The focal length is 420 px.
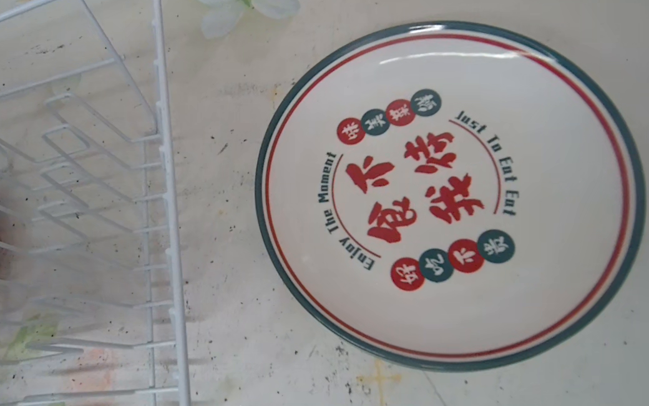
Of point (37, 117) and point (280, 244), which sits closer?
point (280, 244)

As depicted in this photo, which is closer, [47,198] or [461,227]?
[461,227]

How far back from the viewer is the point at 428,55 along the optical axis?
29.9cm

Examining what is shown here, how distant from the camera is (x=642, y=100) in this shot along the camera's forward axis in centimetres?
31.5

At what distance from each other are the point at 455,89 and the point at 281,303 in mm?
172

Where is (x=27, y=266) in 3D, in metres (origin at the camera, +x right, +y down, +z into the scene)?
(-0.244, 0.049, 0.300)

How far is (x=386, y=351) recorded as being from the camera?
9.03 inches

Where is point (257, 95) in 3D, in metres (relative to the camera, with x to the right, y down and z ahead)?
(-0.056, -0.080, 0.338)

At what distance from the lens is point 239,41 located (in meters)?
0.359

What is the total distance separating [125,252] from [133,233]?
1.5 centimetres

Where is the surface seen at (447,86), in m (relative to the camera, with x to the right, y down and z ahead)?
(0.074, -0.069, 0.298)

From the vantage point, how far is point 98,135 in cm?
33.9

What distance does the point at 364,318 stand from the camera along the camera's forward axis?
0.801ft

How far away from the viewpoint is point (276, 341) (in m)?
0.272

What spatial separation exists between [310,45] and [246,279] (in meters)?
0.186

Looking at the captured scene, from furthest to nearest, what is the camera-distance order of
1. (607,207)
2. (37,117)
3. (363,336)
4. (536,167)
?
(37,117) → (536,167) → (607,207) → (363,336)

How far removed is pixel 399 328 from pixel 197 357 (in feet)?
0.434

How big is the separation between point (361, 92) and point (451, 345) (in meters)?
0.158

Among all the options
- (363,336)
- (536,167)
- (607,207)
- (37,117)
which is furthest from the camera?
(37,117)

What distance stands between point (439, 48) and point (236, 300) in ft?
0.670

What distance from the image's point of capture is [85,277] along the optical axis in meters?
0.294

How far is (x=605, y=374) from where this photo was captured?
26.1 cm
